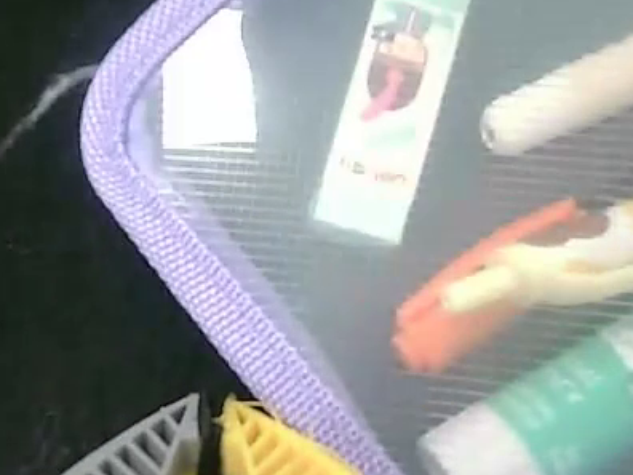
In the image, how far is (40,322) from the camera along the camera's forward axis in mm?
153

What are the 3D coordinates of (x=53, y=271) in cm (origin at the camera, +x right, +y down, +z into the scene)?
(-5.8, 0.7, 15.5)

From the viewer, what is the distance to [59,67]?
161 millimetres

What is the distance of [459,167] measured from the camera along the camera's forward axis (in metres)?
0.143

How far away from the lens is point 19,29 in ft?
0.527

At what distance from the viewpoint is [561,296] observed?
15.6 centimetres

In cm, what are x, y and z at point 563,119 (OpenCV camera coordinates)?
(5.1, -2.5, 16.0)

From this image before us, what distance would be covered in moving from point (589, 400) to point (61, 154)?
12.2 centimetres

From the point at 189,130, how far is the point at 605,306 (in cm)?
9.2

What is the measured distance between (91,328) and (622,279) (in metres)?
0.112

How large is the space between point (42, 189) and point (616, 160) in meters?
0.124

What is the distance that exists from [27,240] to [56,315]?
0.018 metres

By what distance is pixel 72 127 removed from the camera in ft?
0.523

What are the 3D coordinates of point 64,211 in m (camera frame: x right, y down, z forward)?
(-0.056, -0.006, 0.157)

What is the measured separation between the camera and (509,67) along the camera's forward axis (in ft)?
0.530

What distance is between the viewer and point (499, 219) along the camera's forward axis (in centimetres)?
14.3

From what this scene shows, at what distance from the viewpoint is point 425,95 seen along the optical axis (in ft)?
0.481

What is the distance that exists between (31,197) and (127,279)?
2.8 centimetres
